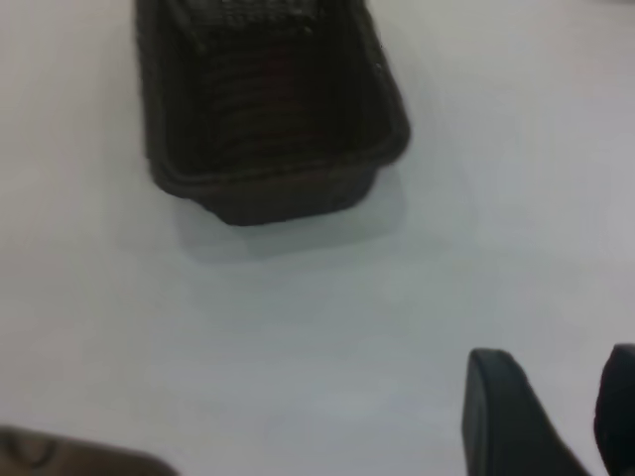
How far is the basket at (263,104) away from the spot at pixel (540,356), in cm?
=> 33.2 cm
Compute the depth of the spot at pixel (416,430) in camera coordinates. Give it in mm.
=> 432 mm
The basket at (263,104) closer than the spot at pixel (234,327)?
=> no
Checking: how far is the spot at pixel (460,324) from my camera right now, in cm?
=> 47.5 cm
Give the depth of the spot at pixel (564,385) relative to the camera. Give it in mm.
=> 449 mm
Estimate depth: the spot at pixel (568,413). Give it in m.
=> 0.439 m
